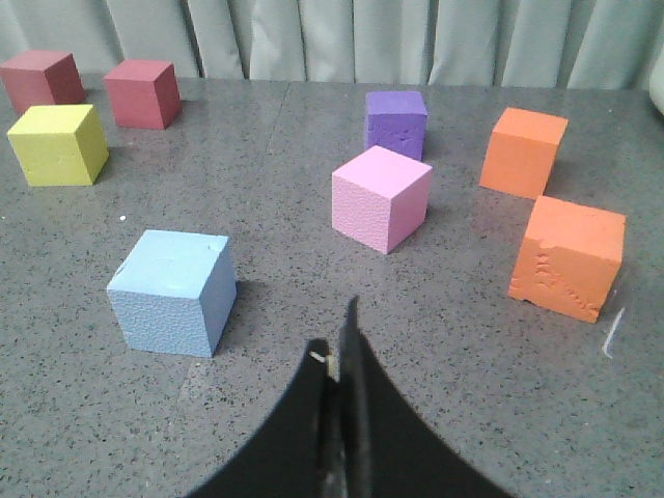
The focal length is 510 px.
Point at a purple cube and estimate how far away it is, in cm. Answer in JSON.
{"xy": [395, 121], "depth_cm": 51.8}
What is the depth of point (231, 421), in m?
0.31
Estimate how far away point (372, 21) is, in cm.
67.3
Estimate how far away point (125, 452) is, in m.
0.30
